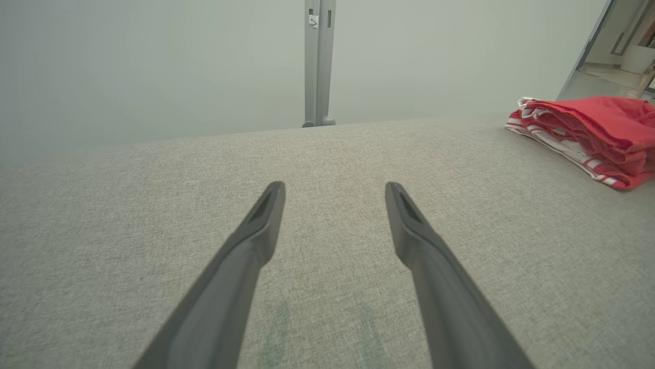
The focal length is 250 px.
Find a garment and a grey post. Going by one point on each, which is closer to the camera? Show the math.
Garment: pixel (593, 135), depth ≈ 28.5 cm
Grey post: pixel (318, 61), depth ≈ 59.1 cm
Comparison: 28.5 < 59.1
Closer to the camera: garment
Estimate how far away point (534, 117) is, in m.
0.351
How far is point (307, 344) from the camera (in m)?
0.124
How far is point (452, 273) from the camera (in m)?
0.070
